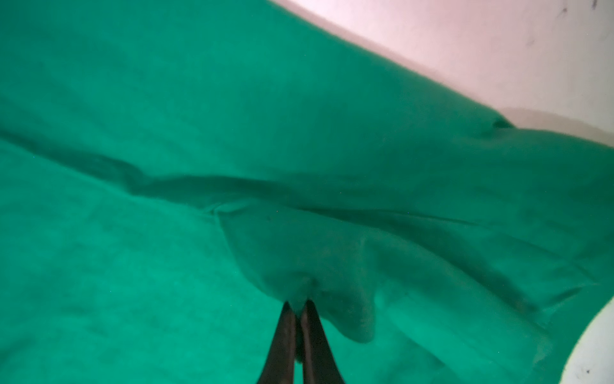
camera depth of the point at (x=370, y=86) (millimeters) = 113
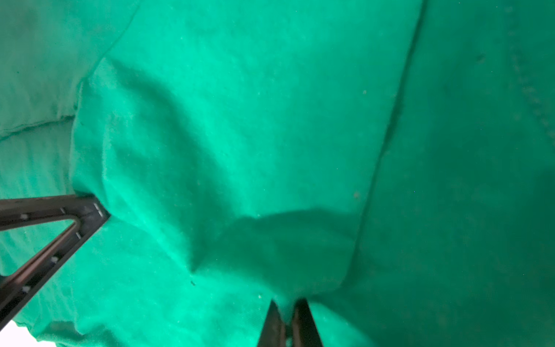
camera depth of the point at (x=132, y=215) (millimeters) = 141
